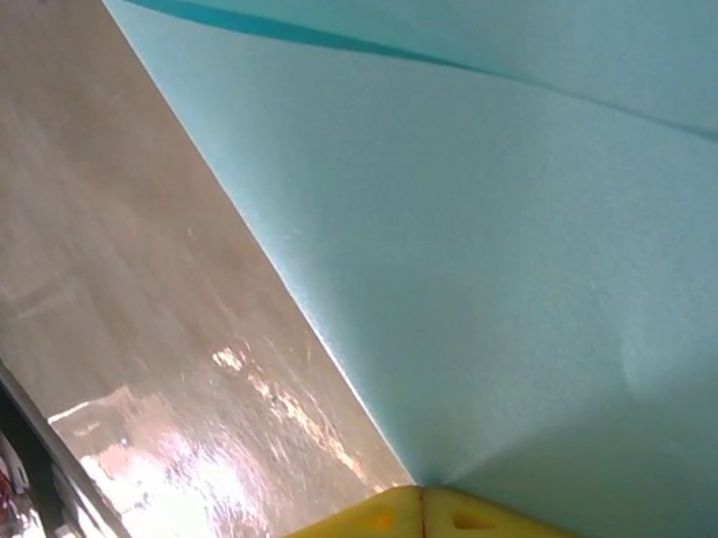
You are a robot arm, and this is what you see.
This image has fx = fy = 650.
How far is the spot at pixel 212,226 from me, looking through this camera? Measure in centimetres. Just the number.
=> 11.4
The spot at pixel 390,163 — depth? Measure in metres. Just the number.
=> 0.075
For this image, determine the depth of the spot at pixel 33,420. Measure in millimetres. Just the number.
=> 293
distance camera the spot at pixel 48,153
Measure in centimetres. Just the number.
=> 16.5
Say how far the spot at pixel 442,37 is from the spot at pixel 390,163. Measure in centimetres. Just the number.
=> 1.6
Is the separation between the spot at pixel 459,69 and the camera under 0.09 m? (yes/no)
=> Yes
